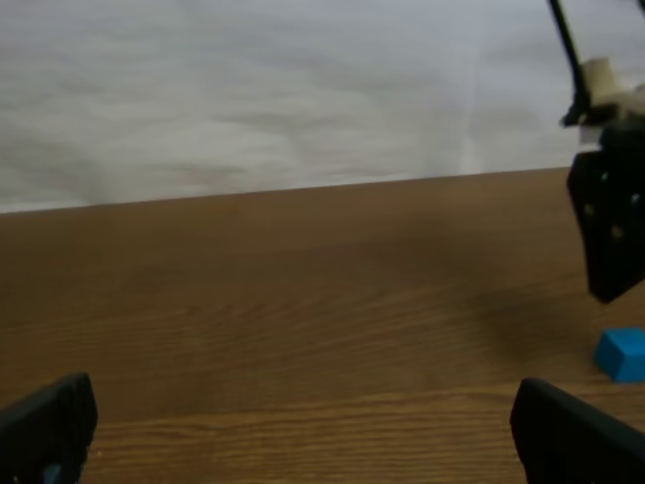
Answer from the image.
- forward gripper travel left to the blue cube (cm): 17
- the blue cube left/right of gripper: right
